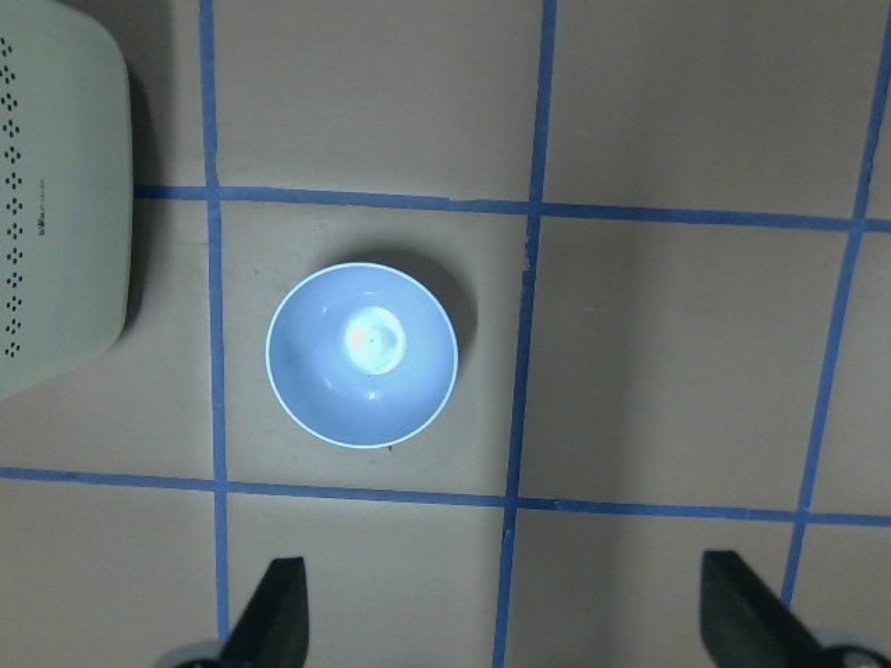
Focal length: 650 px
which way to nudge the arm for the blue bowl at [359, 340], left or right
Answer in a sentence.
To center on the blue bowl, the arm must translate left.

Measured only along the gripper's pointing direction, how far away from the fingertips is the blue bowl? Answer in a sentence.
Projected onto the approach axis, the distance from the fingertips to the blue bowl comes to 33.4 cm.

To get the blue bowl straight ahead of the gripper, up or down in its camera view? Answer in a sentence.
To be aimed dead at the blue bowl, I should move in my camera view up.

